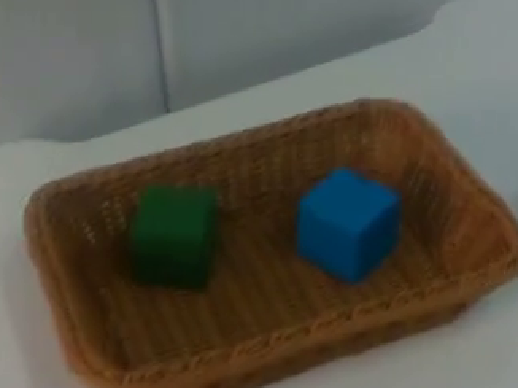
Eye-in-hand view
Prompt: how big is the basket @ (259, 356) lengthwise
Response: The actual length of the basket @ (259, 356) is close to 29.2 cm.

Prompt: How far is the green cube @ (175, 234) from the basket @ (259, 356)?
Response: The direct distance between the green cube @ (175, 234) and the basket @ (259, 356) works out to 11.4 cm.

